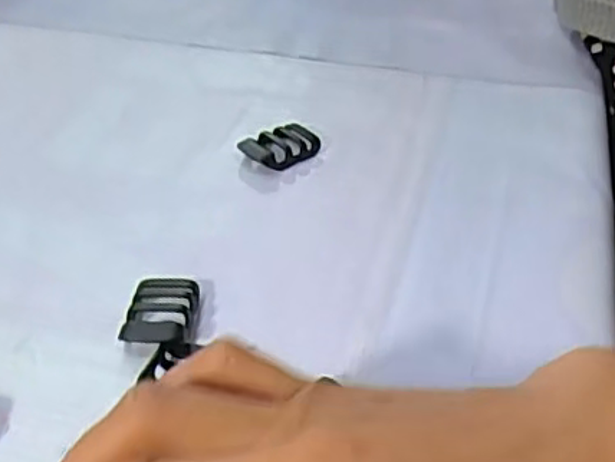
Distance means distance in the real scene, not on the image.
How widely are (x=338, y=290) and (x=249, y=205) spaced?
0.069 metres

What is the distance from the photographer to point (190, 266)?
13.11 inches

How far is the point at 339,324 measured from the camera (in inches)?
12.17

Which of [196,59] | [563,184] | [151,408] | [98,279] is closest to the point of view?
[151,408]

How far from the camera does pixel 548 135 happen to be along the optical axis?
418mm

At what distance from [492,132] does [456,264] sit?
4.59 inches

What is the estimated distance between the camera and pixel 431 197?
376 millimetres

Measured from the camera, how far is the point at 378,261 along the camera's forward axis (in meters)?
0.336

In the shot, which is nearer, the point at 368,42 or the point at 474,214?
the point at 474,214

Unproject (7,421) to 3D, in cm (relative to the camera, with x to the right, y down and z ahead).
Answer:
(-10.2, 6.5, 27.4)

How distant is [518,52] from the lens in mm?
491

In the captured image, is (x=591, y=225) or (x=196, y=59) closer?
(x=591, y=225)

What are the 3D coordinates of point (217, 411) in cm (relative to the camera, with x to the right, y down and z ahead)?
(-2.0, 4.1, 18.2)

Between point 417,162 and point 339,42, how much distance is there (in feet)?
0.439

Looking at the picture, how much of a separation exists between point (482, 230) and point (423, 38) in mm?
195

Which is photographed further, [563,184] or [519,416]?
[563,184]

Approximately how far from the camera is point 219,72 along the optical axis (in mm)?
475

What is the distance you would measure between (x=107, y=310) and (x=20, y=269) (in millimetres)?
54

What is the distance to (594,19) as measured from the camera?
0.463 m

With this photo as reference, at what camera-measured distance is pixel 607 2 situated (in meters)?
0.450

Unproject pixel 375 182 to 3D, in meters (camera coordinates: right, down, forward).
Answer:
(0.033, -0.023, 0.385)

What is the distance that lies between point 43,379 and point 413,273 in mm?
149

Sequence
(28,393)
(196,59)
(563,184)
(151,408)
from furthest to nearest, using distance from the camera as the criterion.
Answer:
(196,59) > (563,184) > (28,393) > (151,408)
